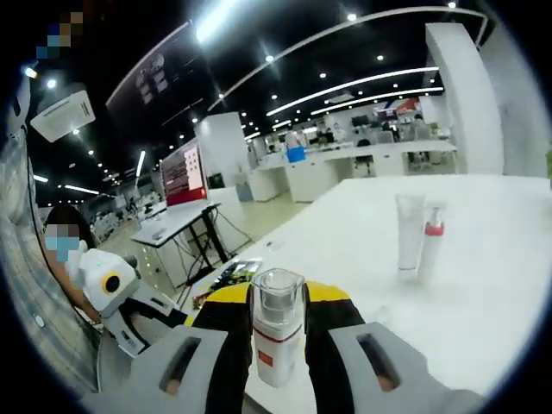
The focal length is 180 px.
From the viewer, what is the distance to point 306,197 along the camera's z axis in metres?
3.129

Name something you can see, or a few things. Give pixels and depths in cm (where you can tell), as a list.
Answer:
- red band [278,341]
- tube [408,235]: 25.4 cm

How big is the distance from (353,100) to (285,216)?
4.664 m

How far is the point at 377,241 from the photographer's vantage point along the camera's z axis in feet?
1.452

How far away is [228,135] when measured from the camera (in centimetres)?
459.8

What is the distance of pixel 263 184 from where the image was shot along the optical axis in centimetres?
391.8

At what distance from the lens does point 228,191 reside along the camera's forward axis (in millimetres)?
2094

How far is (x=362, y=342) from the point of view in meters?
0.046

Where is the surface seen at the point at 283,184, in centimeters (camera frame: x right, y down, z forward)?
(12.5, -44.4, 412.6)

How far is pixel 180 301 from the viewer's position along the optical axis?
1.310 ft

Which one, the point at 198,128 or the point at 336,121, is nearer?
the point at 198,128

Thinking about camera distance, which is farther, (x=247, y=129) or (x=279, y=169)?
(x=247, y=129)

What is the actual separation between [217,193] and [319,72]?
12.105ft

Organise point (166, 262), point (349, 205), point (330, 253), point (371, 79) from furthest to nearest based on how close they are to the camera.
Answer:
point (371, 79), point (166, 262), point (349, 205), point (330, 253)

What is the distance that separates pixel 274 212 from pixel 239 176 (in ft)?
5.940

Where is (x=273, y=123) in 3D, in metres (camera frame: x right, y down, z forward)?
(-0.120, -2.424, 5.172)

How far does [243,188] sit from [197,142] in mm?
3940

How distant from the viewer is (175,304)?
0.178m
